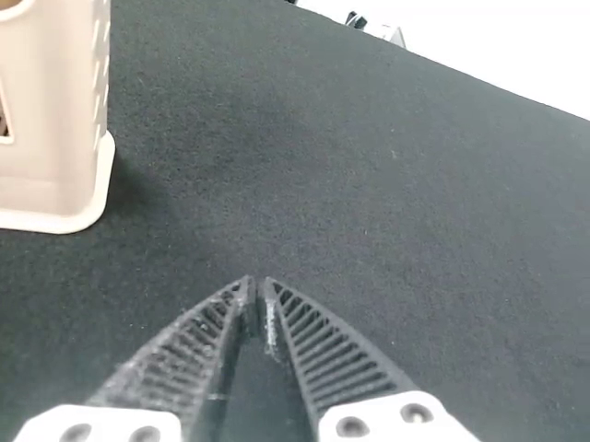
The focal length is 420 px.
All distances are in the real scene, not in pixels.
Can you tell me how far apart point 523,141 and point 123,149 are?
0.31 meters

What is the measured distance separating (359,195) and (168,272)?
0.12m

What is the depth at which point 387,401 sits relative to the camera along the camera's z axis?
80 mm

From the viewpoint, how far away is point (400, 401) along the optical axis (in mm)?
80

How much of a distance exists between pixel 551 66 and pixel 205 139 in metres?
0.81

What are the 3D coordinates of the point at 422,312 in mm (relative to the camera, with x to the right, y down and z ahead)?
(70, 52, 222)

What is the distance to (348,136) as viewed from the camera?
11.12 inches

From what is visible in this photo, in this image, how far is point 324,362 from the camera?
9.4cm

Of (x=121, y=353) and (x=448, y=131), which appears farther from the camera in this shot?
(x=448, y=131)

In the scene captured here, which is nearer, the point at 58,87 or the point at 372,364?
the point at 372,364

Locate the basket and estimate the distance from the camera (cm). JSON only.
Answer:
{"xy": [55, 121], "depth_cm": 13.7}

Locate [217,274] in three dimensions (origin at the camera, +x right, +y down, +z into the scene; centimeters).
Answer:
(-3.4, 2.8, 19.6)

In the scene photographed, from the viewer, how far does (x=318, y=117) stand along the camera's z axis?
283mm

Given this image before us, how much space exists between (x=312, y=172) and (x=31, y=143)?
15.0cm

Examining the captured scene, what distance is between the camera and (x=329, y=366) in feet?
0.30

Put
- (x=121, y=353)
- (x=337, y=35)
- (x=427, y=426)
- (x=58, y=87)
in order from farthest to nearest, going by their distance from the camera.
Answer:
(x=337, y=35), (x=121, y=353), (x=58, y=87), (x=427, y=426)

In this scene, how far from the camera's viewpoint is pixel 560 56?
0.77 m

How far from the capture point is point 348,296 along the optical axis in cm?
21.3
